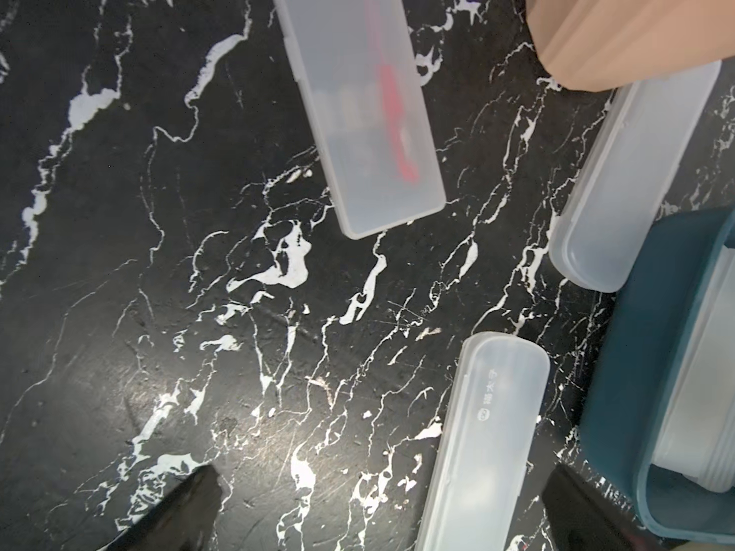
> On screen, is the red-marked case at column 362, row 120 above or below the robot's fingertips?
Above
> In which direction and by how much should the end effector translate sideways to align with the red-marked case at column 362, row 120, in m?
0.013 meters left
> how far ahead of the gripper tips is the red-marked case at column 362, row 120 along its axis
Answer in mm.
Approx. 151 millimeters
